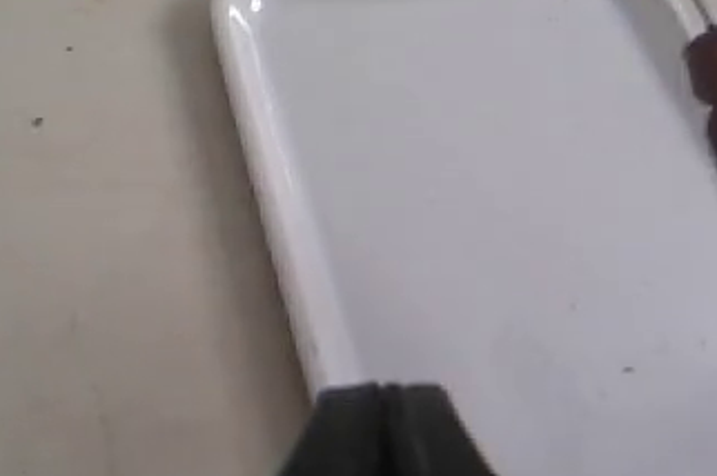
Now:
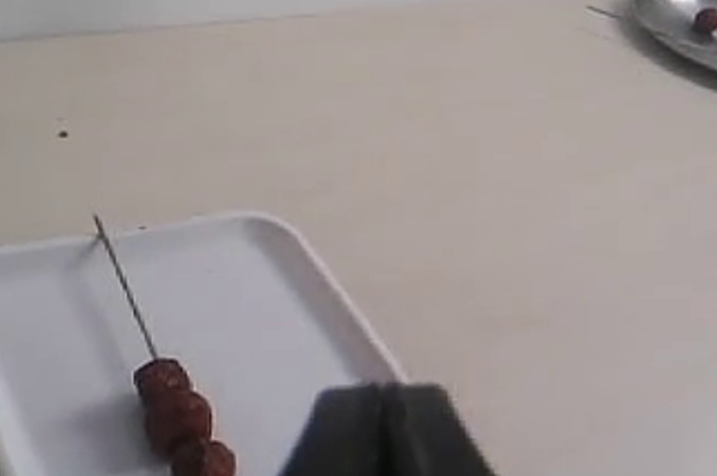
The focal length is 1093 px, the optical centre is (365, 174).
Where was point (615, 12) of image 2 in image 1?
out of view
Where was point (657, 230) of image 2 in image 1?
out of view
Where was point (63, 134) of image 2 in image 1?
out of view
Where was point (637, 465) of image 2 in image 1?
out of view
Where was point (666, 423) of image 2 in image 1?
out of view
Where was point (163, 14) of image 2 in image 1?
out of view
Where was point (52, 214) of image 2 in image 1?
out of view
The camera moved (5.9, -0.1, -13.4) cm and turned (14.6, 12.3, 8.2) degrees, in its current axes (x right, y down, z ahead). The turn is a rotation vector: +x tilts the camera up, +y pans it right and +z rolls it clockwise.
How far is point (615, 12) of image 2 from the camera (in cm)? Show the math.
Same point in image 1: out of view, so can't triangulate
Estimated depth ≈ 102.0 cm
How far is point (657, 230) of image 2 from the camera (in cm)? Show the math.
Same point in image 1: out of view, so can't triangulate
Estimated depth ≈ 72.4 cm
